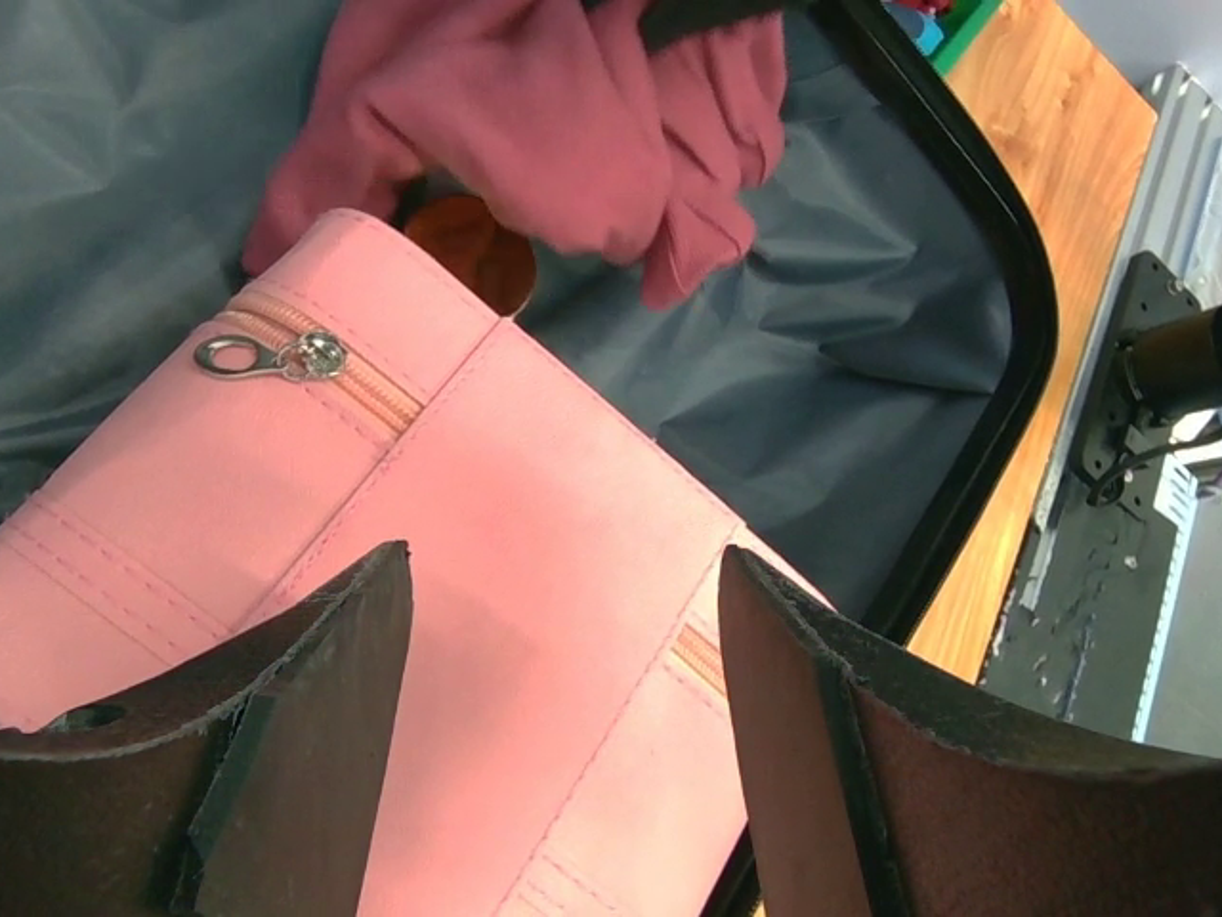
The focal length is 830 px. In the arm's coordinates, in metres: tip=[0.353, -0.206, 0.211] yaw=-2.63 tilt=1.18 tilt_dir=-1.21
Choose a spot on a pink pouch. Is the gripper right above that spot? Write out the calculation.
Pink pouch: pixel (361, 419)
Where the gripper would land: (487, 591)
Offset right in the image ≈ -0.031 m
Offset up in the image ≈ 0.038 m
Image right, in the arm's axes = (cos(yaw), sin(yaw)) = (cos(-2.63), sin(-2.63)) = (-0.872, -0.490)
Image up, in the arm's axes = (-sin(yaw), cos(yaw)) = (0.490, -0.872)
Move = offset right · image right + offset up · image up = -0.031 · (-0.872, -0.490) + 0.038 · (0.490, -0.872) = (0.046, -0.018) m
Goal = tip + move = (0.353, -0.206) + (0.046, -0.018) = (0.399, -0.224) m
Distance to move = √(0.046² + (-0.018)²) = 0.049 m
Lined up (within 0.02 m)? 0.049 ≥ 0.02, so no
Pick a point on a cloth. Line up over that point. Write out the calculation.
Cloth: pixel (608, 142)
Where the gripper would land: (487, 591)
Offset right in the image ≈ 0.042 m
Offset up in the image ≈ 0.151 m
Image right, in the arm's axes = (cos(yaw), sin(yaw)) = (cos(-2.63), sin(-2.63)) = (-0.872, -0.490)
Image up, in the arm's axes = (-sin(yaw), cos(yaw)) = (0.490, -0.872)
Move = offset right · image right + offset up · image up = 0.042 · (-0.872, -0.490) + 0.151 · (0.490, -0.872) = (0.037, -0.152) m
Goal = tip + move = (0.353, -0.206) + (0.037, -0.152) = (0.390, -0.358) m
Distance to move = √(0.037² + (-0.152)²) = 0.156 m
Lined up before moving (within 0.02 m)? 0.156 ≥ 0.02, so no
